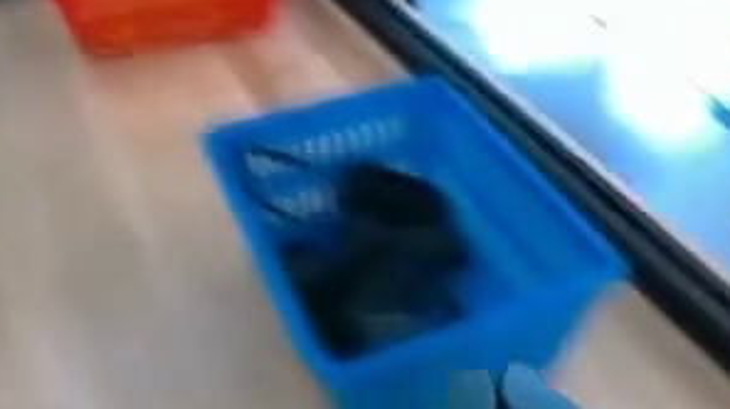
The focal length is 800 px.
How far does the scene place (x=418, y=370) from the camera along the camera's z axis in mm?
257

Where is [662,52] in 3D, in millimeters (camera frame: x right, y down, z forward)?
(871, -442, 2312)

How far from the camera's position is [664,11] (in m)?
2.53

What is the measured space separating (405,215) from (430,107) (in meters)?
0.06

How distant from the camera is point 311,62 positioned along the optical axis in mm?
511

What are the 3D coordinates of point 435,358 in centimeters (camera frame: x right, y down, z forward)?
(2.3, 5.0, 25.6)

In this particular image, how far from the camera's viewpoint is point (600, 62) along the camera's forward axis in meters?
2.28

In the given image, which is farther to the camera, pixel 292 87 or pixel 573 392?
pixel 292 87

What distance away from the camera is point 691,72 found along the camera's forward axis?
2.21m

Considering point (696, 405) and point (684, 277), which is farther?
point (684, 277)

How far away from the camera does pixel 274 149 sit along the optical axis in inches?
14.06

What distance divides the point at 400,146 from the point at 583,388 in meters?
0.14

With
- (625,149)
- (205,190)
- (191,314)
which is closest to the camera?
(191,314)

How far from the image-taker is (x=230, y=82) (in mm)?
498

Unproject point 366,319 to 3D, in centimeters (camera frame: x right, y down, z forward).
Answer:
(0.1, 4.3, 29.5)

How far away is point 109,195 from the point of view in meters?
0.41

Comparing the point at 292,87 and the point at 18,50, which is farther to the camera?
the point at 18,50

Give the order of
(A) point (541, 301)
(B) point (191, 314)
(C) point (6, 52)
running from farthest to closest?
(C) point (6, 52)
(B) point (191, 314)
(A) point (541, 301)

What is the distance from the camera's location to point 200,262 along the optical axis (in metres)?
0.37

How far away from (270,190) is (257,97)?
0.448 ft

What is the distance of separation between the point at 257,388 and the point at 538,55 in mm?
2159

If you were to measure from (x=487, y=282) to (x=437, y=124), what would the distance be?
0.08 metres

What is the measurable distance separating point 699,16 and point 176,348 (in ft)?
8.28
